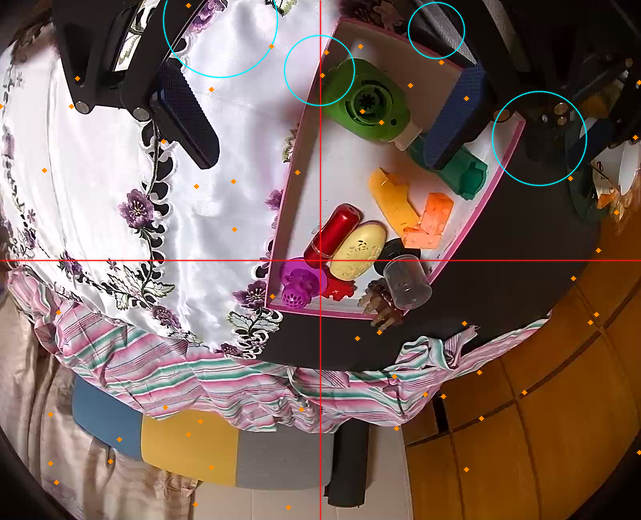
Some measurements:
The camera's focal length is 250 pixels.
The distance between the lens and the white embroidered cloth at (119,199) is 21.4 cm.
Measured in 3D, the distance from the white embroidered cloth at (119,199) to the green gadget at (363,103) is 27.8 cm.
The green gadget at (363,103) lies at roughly 15.0 cm from the camera.
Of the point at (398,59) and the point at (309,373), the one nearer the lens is the point at (398,59).
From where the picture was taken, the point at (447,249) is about 25.7 cm away.
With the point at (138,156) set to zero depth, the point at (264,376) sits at 36.5 cm.
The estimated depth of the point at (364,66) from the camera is 13.1 cm.
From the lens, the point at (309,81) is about 16.4 cm away.
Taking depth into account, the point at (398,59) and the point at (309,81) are 7.5 cm apart.
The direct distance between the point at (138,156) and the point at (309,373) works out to 54.5 cm.
